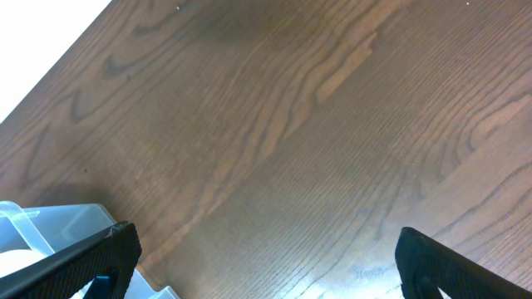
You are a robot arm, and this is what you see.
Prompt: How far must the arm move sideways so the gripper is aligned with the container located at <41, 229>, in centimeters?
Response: Approximately 25.6 centimeters left.

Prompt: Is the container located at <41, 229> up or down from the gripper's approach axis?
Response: You'd move down.

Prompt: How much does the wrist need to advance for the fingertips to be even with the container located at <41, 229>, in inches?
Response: 6.6 inches forward.

